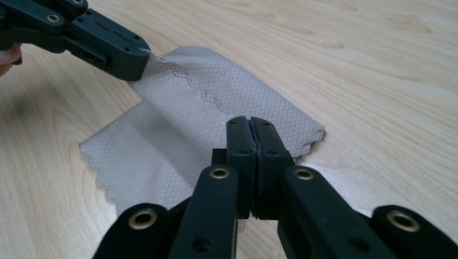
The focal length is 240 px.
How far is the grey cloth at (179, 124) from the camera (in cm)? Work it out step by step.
Physical size ≈ 14.1 cm
Edges: (88, 161), (269, 88)
Apparent size = √((269 - 88)² + (161 - 88)²) = 195 px
Depth = focal length · physical size / apparent size = 240 · 14.1 / 195 = 17.4 cm
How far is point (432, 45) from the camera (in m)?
0.196
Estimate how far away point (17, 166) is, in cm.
17.9
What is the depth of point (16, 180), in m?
0.171
